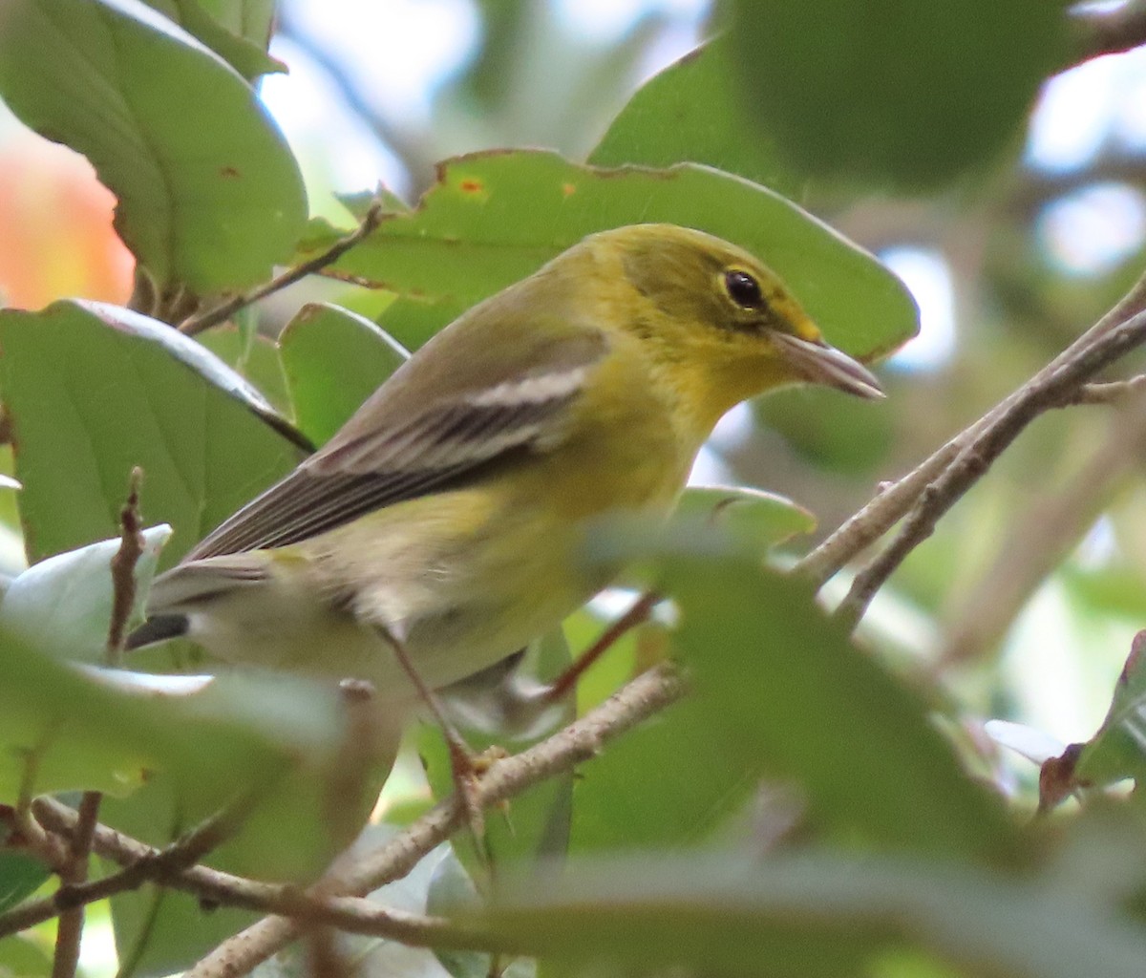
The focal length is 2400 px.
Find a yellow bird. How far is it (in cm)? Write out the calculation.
Location: (495, 465)
Edges: (128, 644), (775, 276)
Size in the image = √((775 - 128)² + (644 - 276)²) = 744 px
True size ≈ 10.4 cm
Depth = focal length × true size / size in the image = 2400 × 10.4 / 744 = 33.5 cm
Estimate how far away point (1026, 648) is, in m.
0.417
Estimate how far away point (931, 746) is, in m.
0.163
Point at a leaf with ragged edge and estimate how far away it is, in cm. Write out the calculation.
Location: (584, 201)
Edges: (314, 238), (901, 284)
Size in the image = √((901 - 314)² + (284 - 238)²) = 589 px
True size ≈ 7.7 cm
Depth = focal length × true size / size in the image = 2400 × 7.7 / 589 = 31.4 cm
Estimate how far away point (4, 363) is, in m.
0.288
